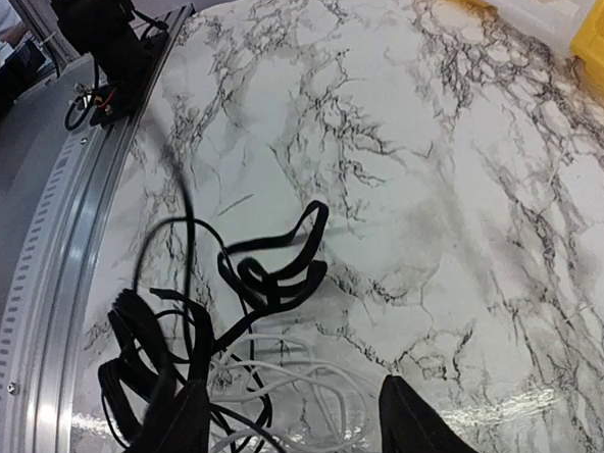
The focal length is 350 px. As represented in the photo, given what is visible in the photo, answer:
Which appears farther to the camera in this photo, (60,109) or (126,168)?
(60,109)

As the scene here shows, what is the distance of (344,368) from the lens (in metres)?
0.17

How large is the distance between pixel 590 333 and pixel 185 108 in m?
0.37

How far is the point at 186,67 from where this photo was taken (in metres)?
0.37

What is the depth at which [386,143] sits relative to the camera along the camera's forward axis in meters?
0.24

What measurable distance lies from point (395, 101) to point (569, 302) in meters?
0.19

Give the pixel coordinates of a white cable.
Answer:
[328,385]

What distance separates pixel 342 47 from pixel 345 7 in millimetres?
101

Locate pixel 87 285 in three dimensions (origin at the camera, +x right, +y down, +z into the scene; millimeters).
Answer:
(-167, 46, 236)

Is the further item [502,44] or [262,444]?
[502,44]

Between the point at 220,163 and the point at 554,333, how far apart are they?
0.824 feet

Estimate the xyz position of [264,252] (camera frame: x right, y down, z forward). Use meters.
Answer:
(-0.023, 0.016, 0.214)

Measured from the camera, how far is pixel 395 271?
18.8 centimetres

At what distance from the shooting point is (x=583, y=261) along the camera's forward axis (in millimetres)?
159

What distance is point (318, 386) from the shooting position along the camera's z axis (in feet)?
0.54

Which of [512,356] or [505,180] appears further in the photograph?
[505,180]

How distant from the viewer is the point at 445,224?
19.4 cm

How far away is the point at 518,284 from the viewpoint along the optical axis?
0.17 metres
